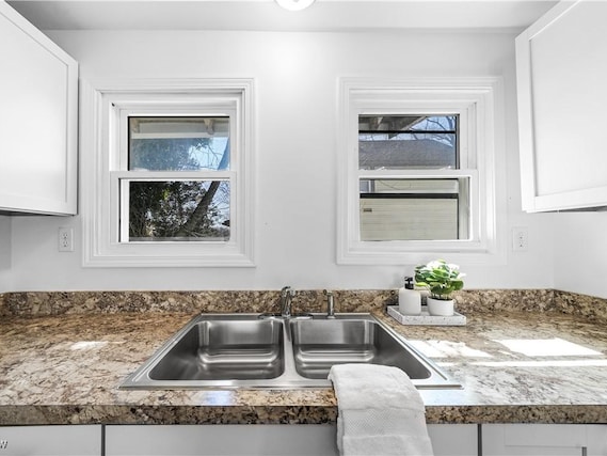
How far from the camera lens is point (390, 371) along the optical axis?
83cm

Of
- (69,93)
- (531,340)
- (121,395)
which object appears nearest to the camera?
(121,395)

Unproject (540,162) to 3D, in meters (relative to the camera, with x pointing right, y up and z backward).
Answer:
(0.93, 0.26, -1.34)

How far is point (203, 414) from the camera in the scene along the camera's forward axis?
0.72 m

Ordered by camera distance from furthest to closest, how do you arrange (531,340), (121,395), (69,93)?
(69,93) → (531,340) → (121,395)

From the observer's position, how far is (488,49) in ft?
5.56

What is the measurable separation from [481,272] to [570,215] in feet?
1.59

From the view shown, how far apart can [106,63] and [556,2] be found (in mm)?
2096

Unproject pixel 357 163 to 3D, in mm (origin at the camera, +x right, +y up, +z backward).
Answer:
(280, 334, -1732)

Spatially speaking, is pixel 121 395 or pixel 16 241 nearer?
pixel 121 395

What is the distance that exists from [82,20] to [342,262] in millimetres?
1695

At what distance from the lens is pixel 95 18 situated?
1.51 metres

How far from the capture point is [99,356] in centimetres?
99

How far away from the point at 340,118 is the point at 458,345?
3.64ft

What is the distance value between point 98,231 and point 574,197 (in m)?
1.99

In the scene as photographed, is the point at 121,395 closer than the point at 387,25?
Yes

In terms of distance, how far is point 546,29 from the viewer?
1286 mm

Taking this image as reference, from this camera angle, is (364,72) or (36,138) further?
(364,72)

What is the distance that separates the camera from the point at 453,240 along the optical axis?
1.73 meters

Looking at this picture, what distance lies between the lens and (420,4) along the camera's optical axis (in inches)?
58.5

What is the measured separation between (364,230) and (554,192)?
0.79 meters

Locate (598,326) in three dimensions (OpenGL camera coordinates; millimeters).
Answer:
(1221, -407, -1421)

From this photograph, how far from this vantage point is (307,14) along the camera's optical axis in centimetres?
152
